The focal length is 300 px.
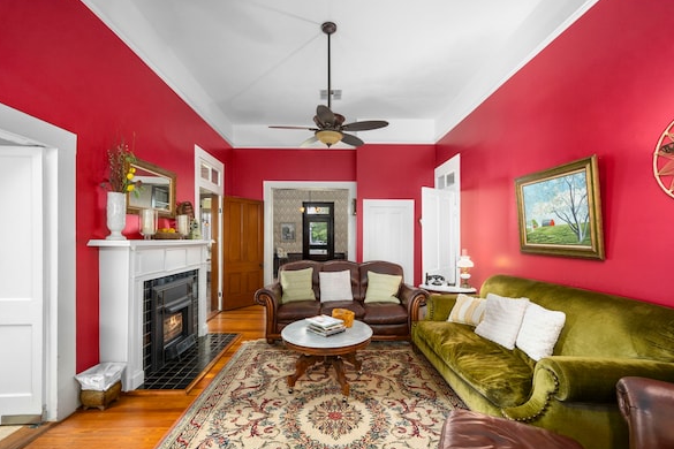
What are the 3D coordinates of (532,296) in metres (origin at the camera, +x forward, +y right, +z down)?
(2.53, 1.62, 0.60)

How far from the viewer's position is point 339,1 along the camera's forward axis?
2740 millimetres

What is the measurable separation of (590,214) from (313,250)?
789cm

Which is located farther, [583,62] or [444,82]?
[444,82]

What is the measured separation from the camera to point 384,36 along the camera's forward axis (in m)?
3.23

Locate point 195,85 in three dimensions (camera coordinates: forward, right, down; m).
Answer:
(4.12, -1.92, -1.87)

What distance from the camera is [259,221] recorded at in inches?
233

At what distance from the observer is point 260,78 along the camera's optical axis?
4066 millimetres

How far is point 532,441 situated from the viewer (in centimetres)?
135

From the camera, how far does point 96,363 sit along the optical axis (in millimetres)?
2461

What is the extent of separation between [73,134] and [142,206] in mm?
874

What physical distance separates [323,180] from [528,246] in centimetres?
387

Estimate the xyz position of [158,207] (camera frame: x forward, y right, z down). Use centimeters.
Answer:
(322, -190, -17)

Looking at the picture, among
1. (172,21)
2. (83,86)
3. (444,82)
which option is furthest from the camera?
(444,82)

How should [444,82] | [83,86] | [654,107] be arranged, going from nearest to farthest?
[654,107]
[83,86]
[444,82]

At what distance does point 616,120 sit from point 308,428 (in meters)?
2.99

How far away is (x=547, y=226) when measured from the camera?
8.72 ft

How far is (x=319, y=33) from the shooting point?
3.17 m

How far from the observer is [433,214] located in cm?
454

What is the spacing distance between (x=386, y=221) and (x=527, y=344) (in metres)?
3.59

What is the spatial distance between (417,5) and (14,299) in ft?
12.8

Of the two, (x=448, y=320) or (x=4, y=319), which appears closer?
(x=4, y=319)

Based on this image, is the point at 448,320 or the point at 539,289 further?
the point at 448,320
